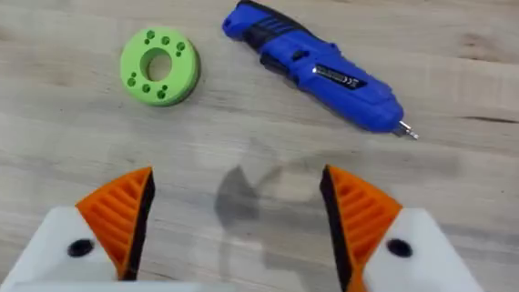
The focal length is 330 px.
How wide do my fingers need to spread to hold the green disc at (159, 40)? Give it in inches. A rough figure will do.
About 4 inches.
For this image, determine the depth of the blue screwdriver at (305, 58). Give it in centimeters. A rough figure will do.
About 33 centimeters.
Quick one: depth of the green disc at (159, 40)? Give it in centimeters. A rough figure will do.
About 37 centimeters.
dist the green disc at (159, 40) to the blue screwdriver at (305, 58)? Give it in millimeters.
About 162 millimeters.
